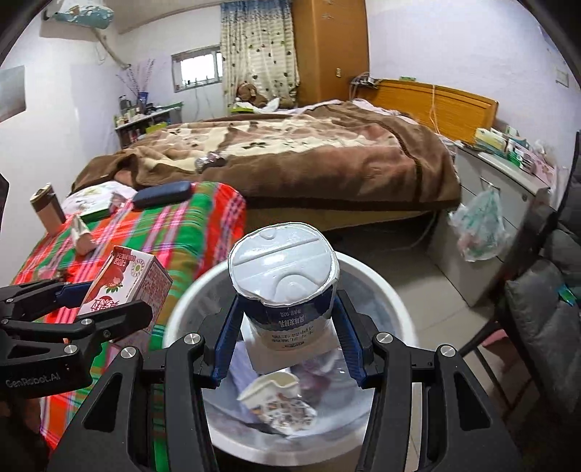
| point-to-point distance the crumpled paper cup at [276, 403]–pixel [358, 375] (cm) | 20.9 |
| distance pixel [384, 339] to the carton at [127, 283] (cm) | 15.0 |
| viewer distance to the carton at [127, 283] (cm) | 12.1 |
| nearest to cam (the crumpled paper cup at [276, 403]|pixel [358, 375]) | pixel [358, 375] |
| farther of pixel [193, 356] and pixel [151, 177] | pixel [151, 177] |
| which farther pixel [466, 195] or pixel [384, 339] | pixel [466, 195] |
